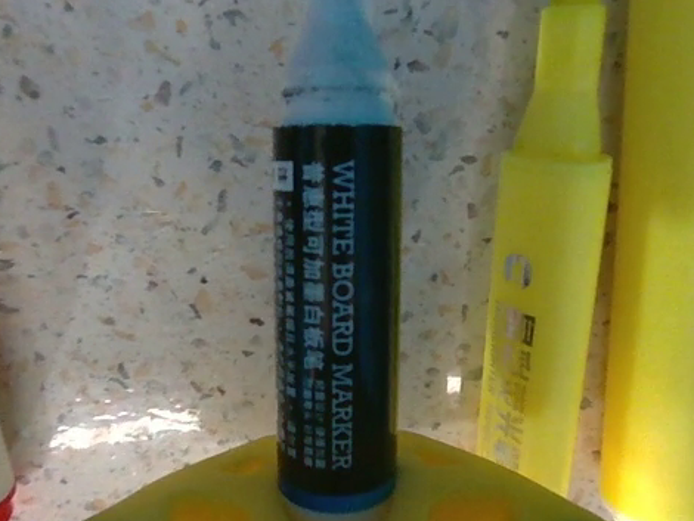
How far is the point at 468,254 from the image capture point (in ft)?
0.305

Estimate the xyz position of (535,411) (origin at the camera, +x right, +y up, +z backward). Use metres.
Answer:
(0.028, -0.022, -0.087)

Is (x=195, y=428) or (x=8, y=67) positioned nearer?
(x=8, y=67)

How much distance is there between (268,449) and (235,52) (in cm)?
5.7

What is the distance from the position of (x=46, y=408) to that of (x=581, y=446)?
9.4 cm

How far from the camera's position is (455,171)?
0.088 m

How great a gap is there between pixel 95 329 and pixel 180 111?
0.126 feet

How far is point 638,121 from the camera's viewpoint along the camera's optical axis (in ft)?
0.253

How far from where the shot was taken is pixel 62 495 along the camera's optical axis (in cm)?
10.3

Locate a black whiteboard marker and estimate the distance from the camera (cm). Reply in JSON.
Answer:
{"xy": [337, 319], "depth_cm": 6.4}

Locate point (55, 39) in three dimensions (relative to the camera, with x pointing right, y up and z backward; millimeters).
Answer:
(-41, 31, -78)

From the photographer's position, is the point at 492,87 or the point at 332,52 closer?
the point at 332,52

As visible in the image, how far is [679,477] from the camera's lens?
9.2 cm

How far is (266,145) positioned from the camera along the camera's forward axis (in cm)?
8.5

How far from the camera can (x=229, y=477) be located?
76 mm

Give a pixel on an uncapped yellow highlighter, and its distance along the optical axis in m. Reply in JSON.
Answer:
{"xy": [548, 275], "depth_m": 0.081}

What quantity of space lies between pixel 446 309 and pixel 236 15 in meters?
0.055

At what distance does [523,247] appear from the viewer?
0.081m
